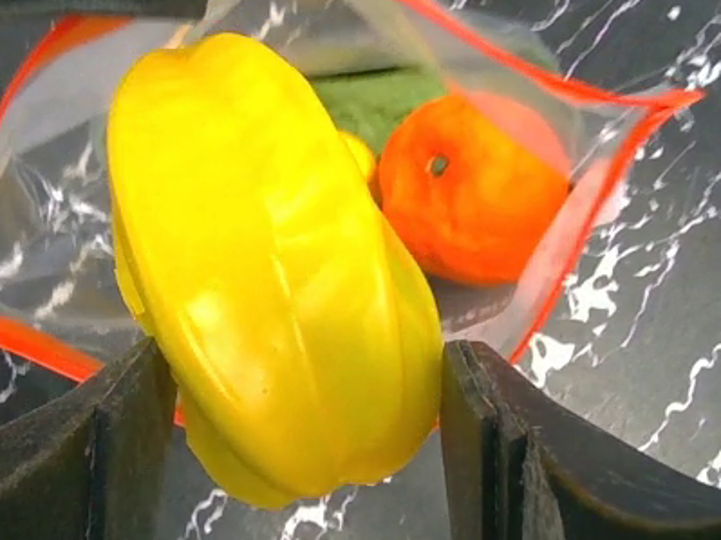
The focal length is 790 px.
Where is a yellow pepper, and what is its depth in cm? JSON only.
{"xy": [275, 289], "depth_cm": 12.2}
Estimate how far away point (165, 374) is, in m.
0.133
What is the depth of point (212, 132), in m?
0.132
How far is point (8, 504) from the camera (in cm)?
7.1
